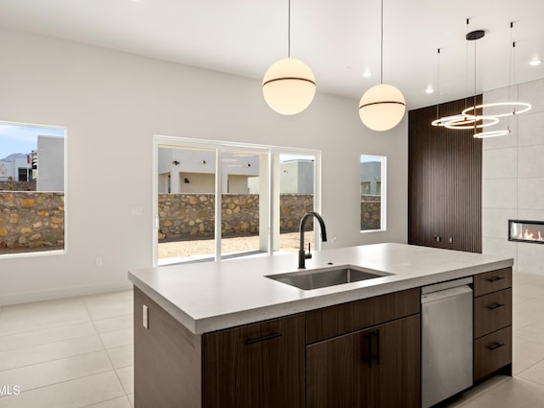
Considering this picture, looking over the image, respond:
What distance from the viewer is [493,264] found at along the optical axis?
2467mm

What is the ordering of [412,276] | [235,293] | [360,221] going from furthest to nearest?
[360,221] > [412,276] > [235,293]

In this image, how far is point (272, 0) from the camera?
3.70 metres

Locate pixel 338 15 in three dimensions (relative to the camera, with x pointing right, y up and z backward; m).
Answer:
(0.72, 2.07, -4.01)

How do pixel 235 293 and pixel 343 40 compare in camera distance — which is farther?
pixel 343 40

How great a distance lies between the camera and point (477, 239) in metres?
7.09

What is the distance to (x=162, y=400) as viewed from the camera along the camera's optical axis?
1644mm

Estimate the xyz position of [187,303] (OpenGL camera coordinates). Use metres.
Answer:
(-0.35, -0.41, -1.48)

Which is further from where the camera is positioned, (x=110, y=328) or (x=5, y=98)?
(x=5, y=98)

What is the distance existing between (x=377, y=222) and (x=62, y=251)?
19.5 ft

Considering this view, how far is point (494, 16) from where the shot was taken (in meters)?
4.08

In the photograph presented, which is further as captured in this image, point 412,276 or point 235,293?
point 412,276

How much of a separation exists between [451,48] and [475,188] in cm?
319

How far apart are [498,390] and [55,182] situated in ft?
16.2

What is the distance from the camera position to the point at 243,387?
4.58 feet

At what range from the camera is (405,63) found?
5.46m

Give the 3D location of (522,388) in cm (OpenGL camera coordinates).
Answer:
(169, -124, -251)

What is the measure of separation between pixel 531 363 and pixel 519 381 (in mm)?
414

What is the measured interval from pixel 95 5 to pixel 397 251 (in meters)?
3.81

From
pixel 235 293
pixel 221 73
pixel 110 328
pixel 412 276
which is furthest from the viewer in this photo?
pixel 221 73

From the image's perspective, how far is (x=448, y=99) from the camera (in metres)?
7.34

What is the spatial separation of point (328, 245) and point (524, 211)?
3.33 m

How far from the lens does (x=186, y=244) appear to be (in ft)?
18.2
